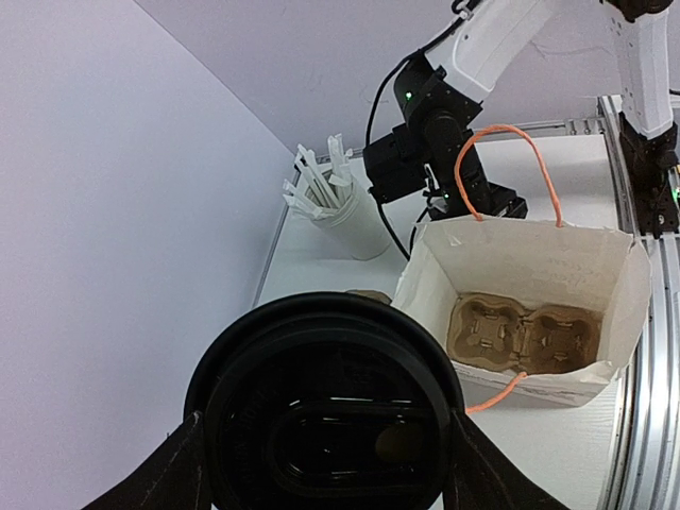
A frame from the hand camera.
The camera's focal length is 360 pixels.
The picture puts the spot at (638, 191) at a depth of 42.1cm.
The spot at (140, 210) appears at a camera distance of 59.8cm.
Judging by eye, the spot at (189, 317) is 68.0cm from the camera.
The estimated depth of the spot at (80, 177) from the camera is 49.8cm.
